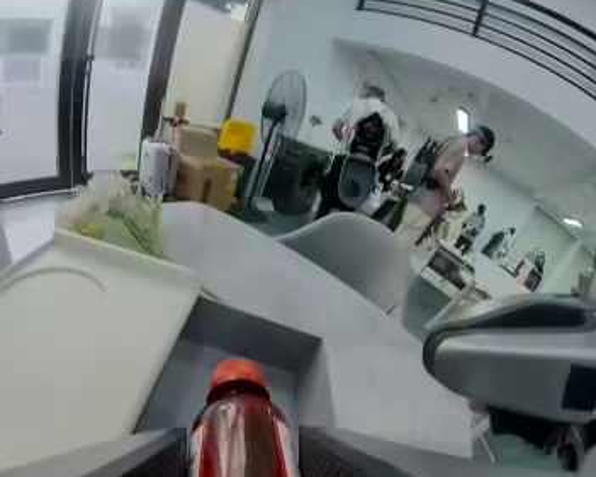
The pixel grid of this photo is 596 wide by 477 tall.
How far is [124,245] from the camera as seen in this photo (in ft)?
0.869

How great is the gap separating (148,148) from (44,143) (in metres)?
0.931

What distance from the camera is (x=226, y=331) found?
20.2cm

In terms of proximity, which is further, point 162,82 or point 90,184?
point 162,82

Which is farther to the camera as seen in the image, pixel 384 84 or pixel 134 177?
pixel 384 84

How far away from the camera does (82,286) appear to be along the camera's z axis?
0.442 feet

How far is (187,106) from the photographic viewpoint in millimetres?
2600

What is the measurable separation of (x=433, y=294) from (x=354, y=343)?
3120 millimetres

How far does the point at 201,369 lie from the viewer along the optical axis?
188mm

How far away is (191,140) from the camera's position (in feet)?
7.619

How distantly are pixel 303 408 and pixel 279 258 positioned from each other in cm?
29.0

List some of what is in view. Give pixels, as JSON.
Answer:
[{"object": "small bottle", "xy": [241, 474]}]

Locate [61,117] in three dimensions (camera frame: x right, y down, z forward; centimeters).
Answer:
(-187.7, -117.5, 161.5)

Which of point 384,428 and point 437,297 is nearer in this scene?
point 384,428

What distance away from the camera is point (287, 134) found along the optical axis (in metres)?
3.101

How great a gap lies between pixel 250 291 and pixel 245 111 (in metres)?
3.212

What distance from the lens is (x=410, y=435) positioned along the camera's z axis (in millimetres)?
219

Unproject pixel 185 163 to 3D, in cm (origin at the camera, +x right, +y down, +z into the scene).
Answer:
(-97.0, -71.1, 220.5)
